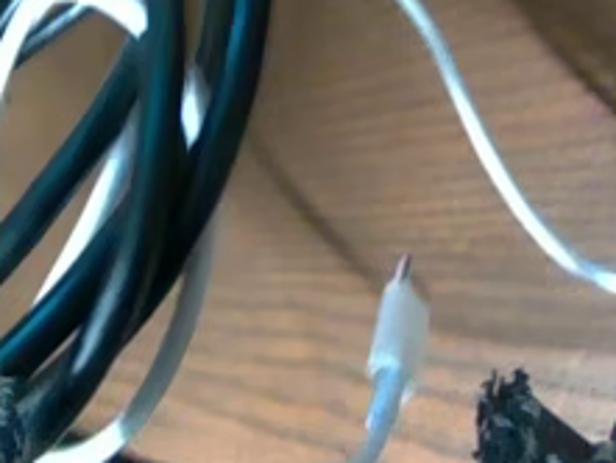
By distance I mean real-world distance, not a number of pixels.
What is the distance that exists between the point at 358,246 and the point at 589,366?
6.7 centimetres

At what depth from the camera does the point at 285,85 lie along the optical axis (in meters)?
0.254

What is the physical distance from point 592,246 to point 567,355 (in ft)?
0.080

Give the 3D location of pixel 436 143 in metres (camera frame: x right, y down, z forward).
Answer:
(0.030, -0.021, 0.220)

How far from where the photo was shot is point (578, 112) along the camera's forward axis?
7.61 inches

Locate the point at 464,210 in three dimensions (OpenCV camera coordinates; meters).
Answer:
(0.036, -0.005, 0.215)

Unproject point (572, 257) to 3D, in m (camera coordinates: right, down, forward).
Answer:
(0.054, 0.005, 0.192)

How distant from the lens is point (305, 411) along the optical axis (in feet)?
0.844

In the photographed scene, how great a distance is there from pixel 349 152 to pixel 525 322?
0.064 meters

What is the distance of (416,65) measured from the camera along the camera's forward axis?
0.222 metres

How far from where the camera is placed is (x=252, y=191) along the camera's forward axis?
0.266 metres

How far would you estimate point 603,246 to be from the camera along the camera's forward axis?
0.630 ft

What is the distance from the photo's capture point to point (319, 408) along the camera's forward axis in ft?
0.832

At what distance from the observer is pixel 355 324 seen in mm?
242

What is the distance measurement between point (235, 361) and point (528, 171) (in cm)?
11.5

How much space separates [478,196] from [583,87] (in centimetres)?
3.5

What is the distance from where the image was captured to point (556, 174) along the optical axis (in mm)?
198
